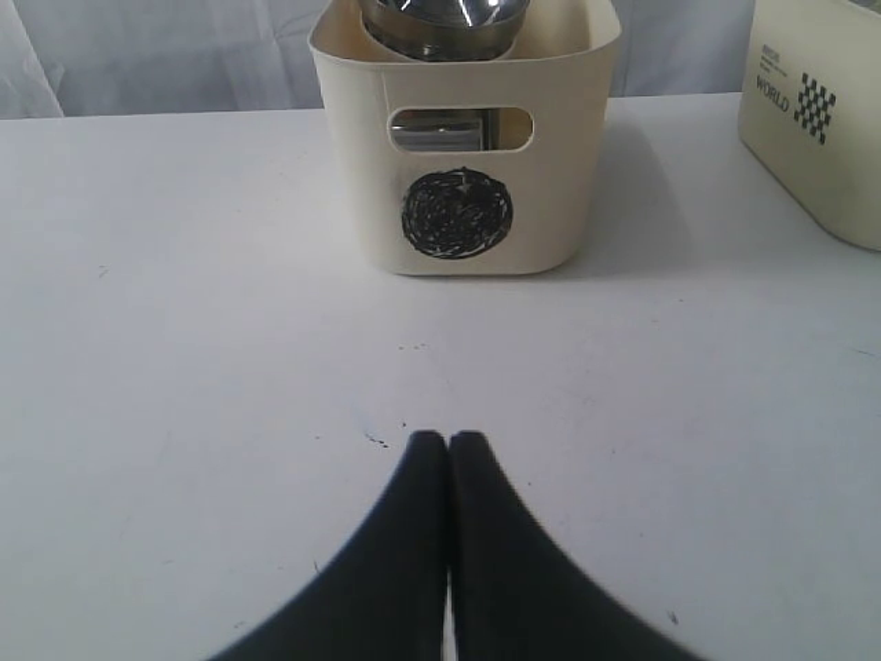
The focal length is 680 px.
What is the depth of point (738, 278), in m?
0.43
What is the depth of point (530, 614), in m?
0.07
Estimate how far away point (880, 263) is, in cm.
43.6
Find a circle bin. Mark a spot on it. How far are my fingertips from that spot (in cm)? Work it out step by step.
Where the fingertips would meet: at (447, 480), depth ≈ 12.0 cm
Circle bin: at (500, 210), depth ≈ 40.4 cm
Forward = object depth − fingertip depth = 40.4 − 12.0 = 28.4 cm
Right of the fingertips ≈ 3.5 cm
Down from the fingertips ≈ -8.6 cm
Distance = √(forward² + right² + down²) = √(28.4² + 3.5² + (-8.6)²) = 29.9 cm
